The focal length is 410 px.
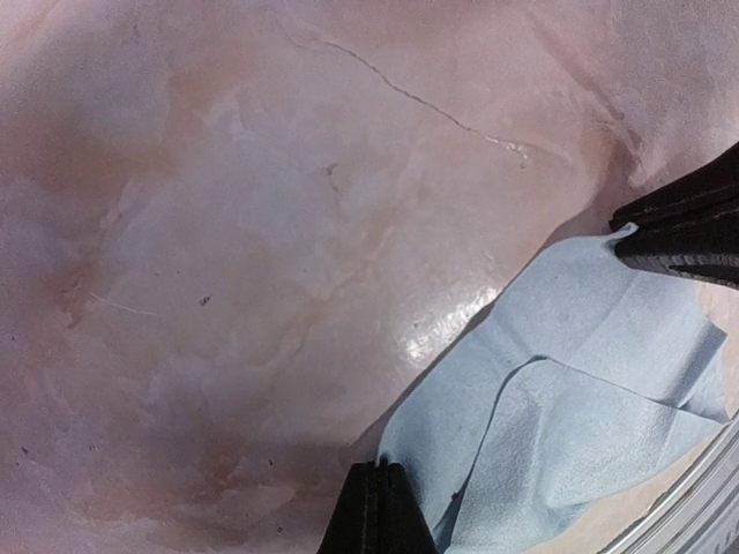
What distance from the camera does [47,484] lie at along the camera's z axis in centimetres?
8.1

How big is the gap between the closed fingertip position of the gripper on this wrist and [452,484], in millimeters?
23

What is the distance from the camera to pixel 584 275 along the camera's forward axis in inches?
3.92

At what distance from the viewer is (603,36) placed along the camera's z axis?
0.308ft

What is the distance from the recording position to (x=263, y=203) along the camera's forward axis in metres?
0.084

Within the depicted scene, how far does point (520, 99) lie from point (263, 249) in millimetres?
72

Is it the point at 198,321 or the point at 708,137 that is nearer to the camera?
the point at 198,321

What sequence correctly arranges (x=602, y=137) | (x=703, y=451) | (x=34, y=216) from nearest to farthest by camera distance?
1. (x=34, y=216)
2. (x=602, y=137)
3. (x=703, y=451)

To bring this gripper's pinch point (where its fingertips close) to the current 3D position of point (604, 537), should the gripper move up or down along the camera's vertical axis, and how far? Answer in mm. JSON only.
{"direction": "down", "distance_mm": 52}

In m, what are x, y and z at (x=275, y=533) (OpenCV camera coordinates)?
(-0.026, 0.070, 0.095)

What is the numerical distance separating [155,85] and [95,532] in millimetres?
124

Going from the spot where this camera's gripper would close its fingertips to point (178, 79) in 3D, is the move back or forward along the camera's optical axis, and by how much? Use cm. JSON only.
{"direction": "back", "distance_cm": 1.7}

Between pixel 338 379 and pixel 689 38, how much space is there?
0.171m

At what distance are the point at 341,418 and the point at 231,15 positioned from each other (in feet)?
0.324

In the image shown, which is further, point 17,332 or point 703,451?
point 703,451

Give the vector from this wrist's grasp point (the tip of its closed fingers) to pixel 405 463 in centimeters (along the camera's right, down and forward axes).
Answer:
(0.8, -0.3, 0.3)

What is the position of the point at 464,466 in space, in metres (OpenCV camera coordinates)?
(0.025, 0.051, 0.100)

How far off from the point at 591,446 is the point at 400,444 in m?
0.062

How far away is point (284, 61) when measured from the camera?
8.1cm

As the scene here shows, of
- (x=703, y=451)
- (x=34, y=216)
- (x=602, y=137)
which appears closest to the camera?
(x=34, y=216)

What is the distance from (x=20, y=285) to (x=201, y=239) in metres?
0.052

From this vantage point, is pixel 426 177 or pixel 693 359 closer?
pixel 426 177

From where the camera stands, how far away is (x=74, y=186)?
76 mm

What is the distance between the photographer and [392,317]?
0.304 ft

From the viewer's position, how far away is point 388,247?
0.297 ft

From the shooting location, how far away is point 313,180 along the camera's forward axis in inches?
3.38

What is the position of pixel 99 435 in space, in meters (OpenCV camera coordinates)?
(-0.069, 0.040, 0.083)
